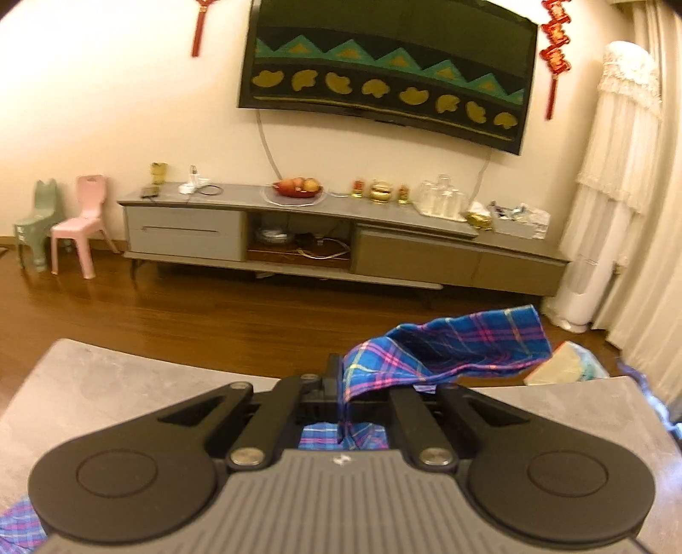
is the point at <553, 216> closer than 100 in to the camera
yep
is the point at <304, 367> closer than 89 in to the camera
yep
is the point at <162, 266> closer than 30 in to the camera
nope
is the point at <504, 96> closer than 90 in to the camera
yep
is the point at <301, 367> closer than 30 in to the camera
nope
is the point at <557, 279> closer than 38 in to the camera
nope
